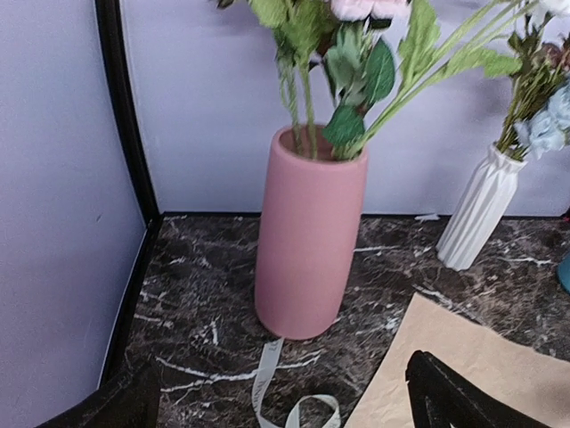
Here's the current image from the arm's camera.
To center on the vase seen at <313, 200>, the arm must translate right.
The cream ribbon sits 330 mm from the gripper's fingertips.
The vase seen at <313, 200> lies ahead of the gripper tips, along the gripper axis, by 175 mm.
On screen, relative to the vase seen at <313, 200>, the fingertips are lower.
